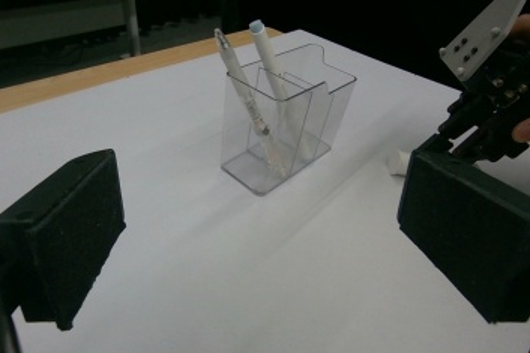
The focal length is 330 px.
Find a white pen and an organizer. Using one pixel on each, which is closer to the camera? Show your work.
White pen: at (227, 53), depth ≈ 25.7 cm
Organizer: at (265, 158), depth ≈ 28.3 cm
Compare the depths: 25.7 < 28.3
Closer: white pen
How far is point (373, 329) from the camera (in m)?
0.224
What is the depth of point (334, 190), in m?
0.326
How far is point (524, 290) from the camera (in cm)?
6.5
